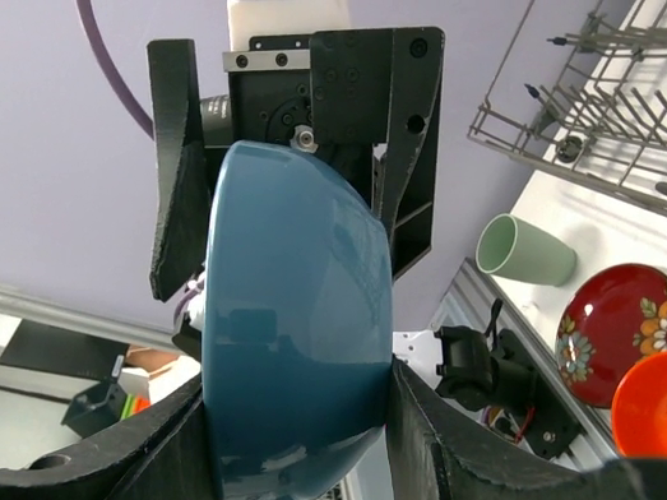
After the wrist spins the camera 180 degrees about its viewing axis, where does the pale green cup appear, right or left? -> left
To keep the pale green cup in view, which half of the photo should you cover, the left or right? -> left
